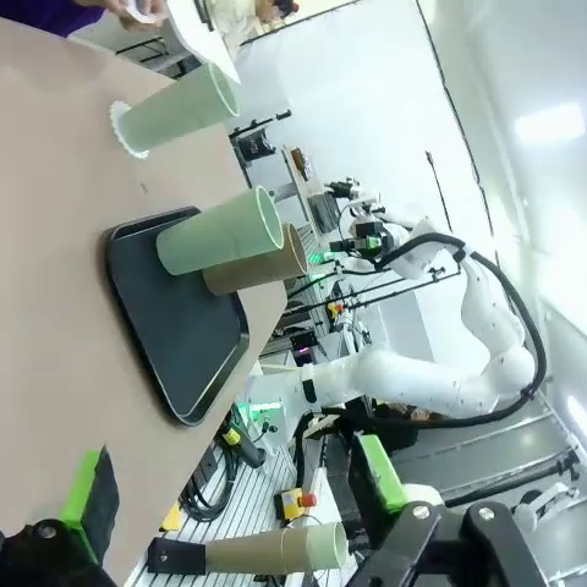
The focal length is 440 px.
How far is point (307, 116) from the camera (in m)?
3.264
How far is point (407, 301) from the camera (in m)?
2.598
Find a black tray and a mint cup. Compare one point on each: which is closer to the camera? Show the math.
Black tray: pixel (190, 333), depth: about 61.5 cm
Mint cup: pixel (239, 229), depth: about 54.2 cm
Compare the depths: 54.2 < 61.5
Closer: mint cup
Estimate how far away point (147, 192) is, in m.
0.620
